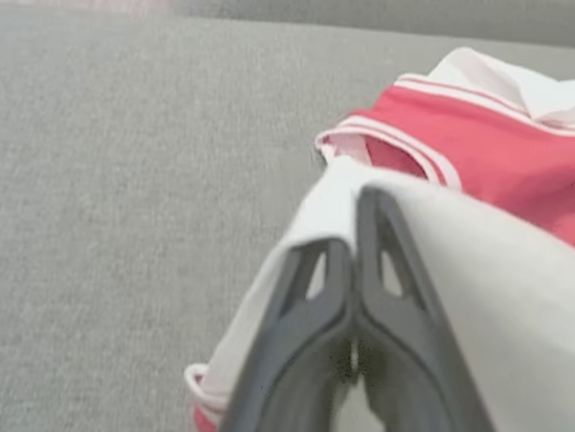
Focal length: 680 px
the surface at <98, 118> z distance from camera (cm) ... 32
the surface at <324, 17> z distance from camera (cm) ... 57
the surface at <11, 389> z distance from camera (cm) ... 22
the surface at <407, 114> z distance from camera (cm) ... 32
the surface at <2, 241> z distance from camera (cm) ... 26
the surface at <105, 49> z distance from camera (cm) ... 38
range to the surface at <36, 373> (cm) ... 23
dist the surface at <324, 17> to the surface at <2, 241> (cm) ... 38
